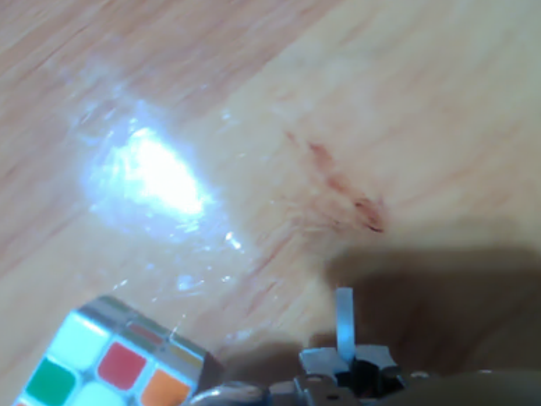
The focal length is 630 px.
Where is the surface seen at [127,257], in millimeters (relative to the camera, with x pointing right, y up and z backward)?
(-65, -25, -283)

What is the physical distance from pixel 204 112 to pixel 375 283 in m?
0.11

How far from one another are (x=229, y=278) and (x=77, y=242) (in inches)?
2.80

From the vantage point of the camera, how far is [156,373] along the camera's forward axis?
0.747ft

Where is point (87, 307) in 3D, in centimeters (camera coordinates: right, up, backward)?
(-7.1, -4.1, -24.1)

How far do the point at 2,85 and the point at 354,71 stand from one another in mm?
160

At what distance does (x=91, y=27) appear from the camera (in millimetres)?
286

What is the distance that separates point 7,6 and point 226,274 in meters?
0.16

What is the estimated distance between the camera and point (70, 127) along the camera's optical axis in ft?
0.93

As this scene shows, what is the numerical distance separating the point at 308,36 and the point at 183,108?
66 mm

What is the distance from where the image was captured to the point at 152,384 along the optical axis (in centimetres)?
22.7

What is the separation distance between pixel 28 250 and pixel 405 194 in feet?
0.57

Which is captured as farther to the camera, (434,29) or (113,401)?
(434,29)

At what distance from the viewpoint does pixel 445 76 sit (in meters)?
0.29

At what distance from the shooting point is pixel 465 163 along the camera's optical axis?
0.29m

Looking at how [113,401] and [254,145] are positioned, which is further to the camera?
[254,145]

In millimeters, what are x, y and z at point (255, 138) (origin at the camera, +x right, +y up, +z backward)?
(-7, 29, -288)

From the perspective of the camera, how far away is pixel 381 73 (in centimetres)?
29.2

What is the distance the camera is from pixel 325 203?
289mm

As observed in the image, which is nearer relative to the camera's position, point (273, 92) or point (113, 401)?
point (113, 401)

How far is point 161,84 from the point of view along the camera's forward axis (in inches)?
11.30
